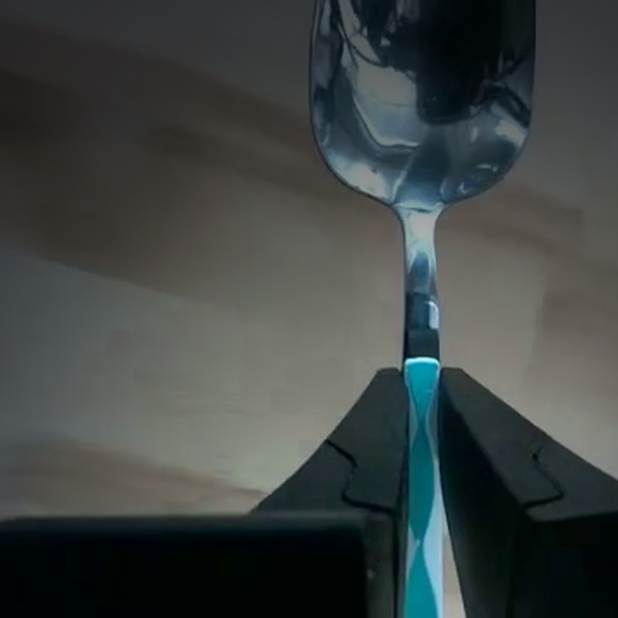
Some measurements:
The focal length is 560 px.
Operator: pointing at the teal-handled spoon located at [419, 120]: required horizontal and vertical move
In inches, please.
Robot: left by 0.1, up by 2.0
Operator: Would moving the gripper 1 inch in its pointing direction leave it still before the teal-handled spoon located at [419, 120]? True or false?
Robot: False.
